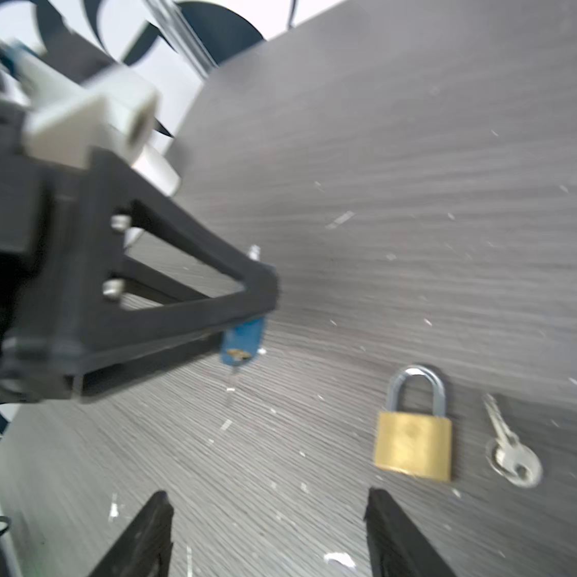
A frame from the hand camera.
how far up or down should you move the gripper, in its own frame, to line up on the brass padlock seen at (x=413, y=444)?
Down by 42 millimeters.

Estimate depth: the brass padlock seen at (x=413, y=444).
About 167 millimeters.

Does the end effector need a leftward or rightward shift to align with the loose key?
Right.

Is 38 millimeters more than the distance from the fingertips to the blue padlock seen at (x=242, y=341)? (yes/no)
No.

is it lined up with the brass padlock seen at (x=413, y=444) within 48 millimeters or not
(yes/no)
No.

